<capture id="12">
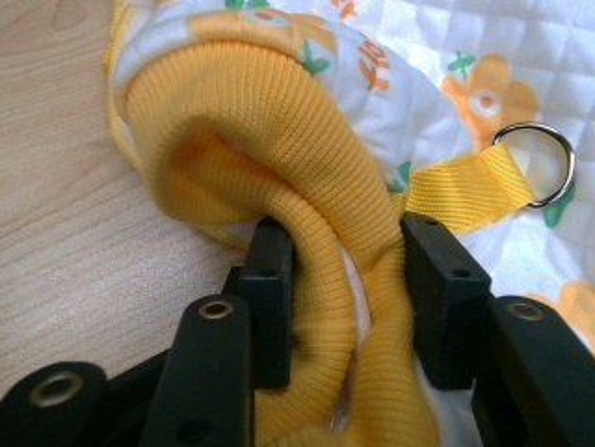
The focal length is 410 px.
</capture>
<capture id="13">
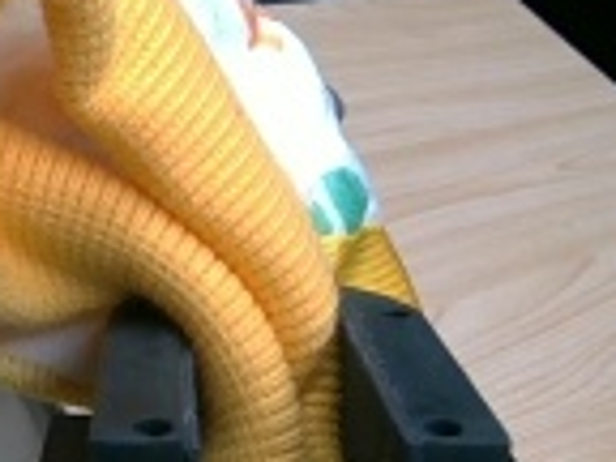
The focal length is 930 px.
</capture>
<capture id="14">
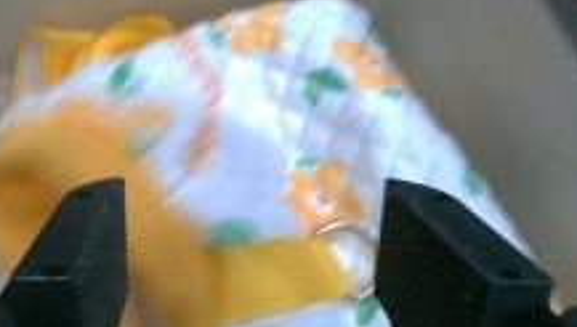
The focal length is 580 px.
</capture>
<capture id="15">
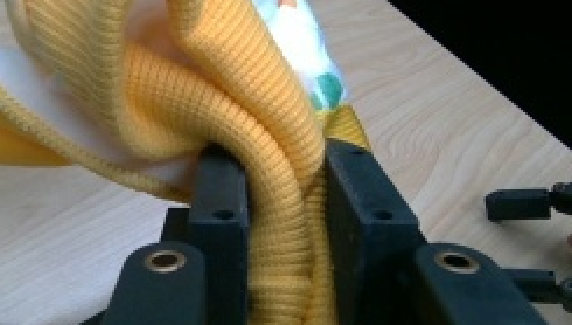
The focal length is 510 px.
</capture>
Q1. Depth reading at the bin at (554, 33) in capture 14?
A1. 0.172 m

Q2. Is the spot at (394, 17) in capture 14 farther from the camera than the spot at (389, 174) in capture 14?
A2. Yes

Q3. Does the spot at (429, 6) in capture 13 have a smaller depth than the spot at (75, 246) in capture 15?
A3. No

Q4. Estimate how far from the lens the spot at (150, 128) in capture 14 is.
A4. 0.164 m

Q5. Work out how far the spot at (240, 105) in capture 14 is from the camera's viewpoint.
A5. 0.188 m

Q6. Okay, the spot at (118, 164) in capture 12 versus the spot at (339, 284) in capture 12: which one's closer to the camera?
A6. The spot at (339, 284) in capture 12

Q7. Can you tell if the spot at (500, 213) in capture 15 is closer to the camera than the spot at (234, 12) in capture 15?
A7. No

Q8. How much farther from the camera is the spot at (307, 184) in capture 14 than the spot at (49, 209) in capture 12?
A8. 0.074 m

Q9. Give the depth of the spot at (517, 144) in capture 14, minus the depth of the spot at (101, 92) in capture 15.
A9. 0.103 m

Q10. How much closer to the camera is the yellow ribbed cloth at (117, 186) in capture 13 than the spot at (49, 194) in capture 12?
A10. 0.022 m

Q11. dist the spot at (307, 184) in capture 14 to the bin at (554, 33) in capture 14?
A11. 0.080 m

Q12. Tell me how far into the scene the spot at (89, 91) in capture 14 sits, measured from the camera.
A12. 0.173 m

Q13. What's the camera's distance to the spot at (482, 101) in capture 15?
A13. 0.486 m

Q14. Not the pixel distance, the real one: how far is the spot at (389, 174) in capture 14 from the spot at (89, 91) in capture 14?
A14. 0.095 m

